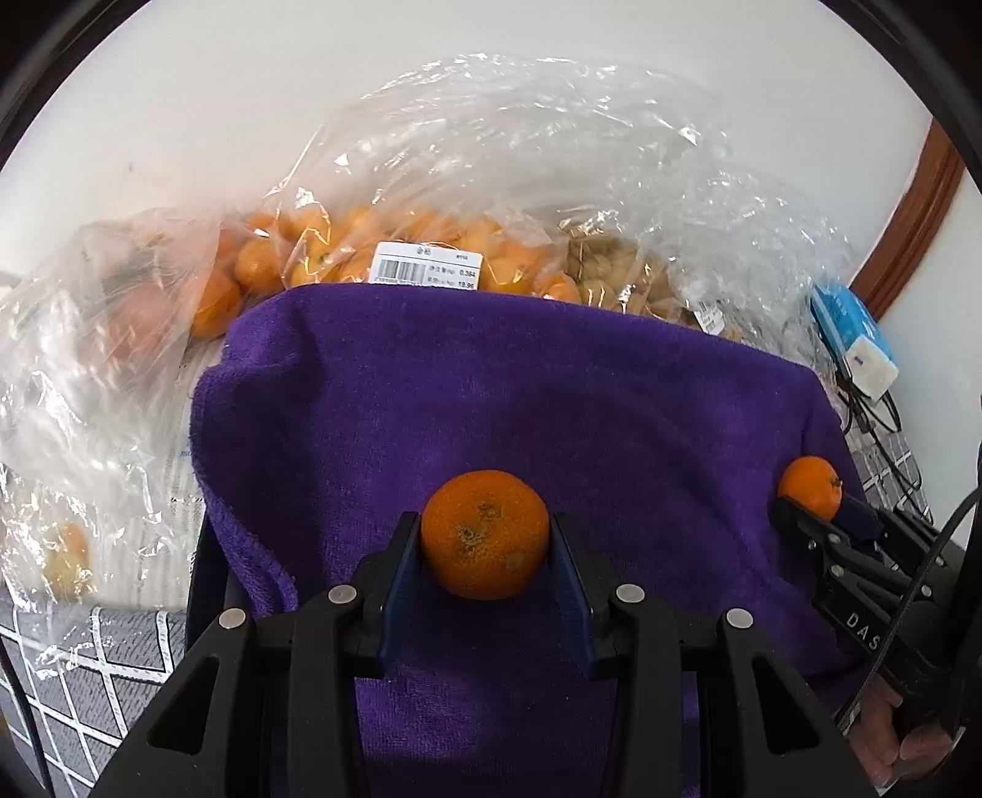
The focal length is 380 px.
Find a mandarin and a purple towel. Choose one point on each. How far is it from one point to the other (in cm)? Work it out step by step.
Mandarin: pixel (485, 534), depth ≈ 10.0 cm
Purple towel: pixel (491, 393), depth ≈ 17.1 cm
Difference across the image ≈ 4.4 cm
Depth difference = 17.1 − 10.0 = 7.1 cm
Straight-line distance = √(difference across the image² + depth difference²) = √(4.4² + 7.1²) = 8.4 cm
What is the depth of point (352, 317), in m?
0.152
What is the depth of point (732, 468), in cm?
17.2
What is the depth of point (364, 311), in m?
0.153
